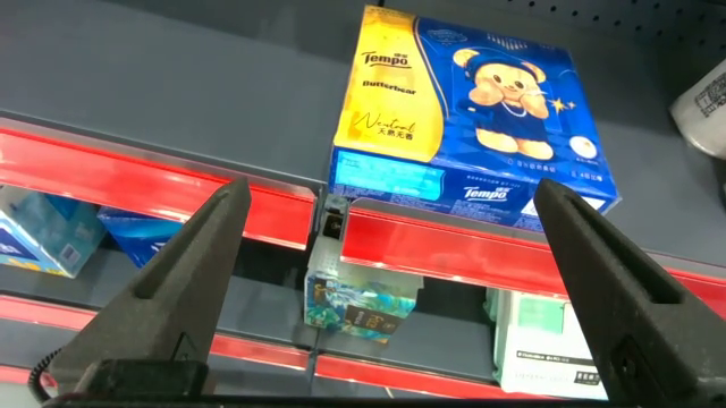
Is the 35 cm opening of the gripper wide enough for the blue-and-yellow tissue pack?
Yes
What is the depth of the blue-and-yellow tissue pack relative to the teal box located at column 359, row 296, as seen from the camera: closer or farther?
Closer
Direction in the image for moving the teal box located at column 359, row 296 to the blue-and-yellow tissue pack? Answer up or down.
Up
